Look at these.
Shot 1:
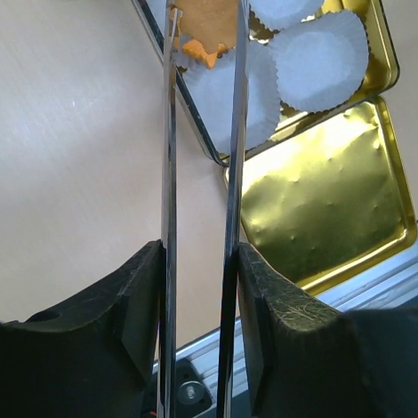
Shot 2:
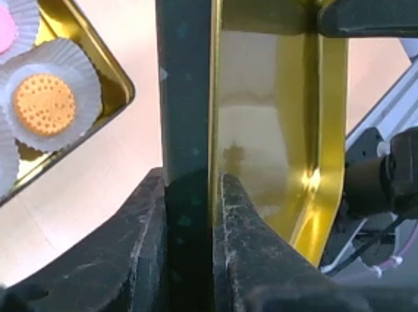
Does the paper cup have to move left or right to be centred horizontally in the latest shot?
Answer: right
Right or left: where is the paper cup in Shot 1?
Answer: right
